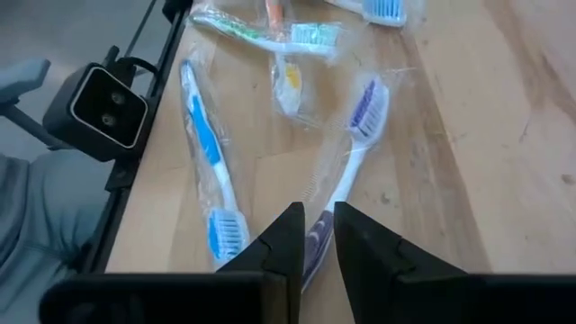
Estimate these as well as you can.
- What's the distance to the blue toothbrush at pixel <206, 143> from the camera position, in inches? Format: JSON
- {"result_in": 6.8}
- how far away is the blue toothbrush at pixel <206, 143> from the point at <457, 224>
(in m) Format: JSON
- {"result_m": 0.134}
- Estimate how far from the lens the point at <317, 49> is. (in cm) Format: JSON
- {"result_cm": 16.4}
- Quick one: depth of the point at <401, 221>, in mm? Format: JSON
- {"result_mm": 117}
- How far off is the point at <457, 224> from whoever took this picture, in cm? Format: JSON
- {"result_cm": 10.9}
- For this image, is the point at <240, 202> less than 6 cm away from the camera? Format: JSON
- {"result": false}
